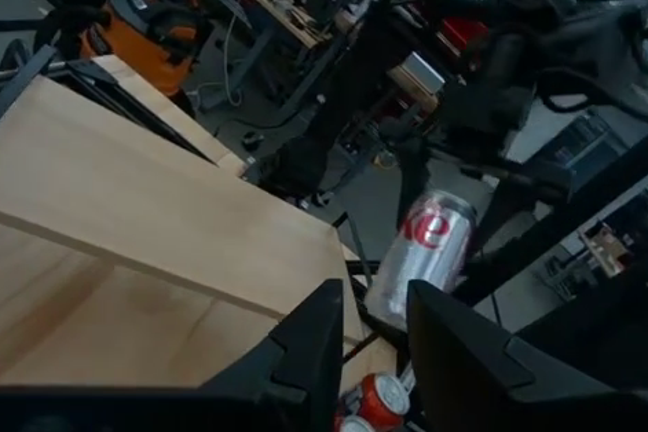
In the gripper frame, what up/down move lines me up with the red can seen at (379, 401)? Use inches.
down 11.8 in
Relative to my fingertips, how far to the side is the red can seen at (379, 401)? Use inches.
right 1.4 in
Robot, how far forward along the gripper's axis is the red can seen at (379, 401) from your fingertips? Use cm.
about 30.5 cm
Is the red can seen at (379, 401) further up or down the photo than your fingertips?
down
